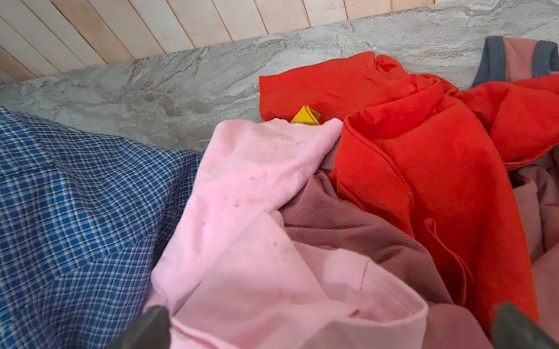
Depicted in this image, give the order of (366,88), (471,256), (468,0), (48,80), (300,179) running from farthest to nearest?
(48,80) → (468,0) → (366,88) → (300,179) → (471,256)

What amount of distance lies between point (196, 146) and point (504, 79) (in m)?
0.383

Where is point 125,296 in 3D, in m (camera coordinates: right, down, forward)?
(-0.099, 0.074, 0.248)

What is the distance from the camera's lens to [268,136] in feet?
0.966

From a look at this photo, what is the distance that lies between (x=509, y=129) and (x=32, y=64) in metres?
0.860

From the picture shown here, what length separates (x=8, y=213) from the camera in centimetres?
21.5

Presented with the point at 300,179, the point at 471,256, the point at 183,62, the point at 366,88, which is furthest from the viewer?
the point at 183,62

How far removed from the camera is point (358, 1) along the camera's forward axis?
18.68 inches

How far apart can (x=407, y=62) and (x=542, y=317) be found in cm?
29.9

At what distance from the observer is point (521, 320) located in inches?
3.07

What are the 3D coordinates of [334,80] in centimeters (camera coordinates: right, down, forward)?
(7.0, -11.3, 41.0)

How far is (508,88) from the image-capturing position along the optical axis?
10.04 inches

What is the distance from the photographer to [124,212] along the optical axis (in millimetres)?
254

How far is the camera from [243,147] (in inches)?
11.36

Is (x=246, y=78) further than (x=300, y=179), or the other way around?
(x=246, y=78)

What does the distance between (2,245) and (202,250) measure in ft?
0.355

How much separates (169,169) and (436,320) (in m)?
0.218

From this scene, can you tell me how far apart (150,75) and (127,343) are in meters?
0.564

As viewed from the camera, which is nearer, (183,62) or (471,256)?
(471,256)

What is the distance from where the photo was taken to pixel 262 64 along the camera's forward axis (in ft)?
1.630

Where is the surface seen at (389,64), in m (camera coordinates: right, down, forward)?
(0.126, -0.118, 0.355)

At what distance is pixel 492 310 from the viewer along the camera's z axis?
193 mm

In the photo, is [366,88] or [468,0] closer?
[366,88]
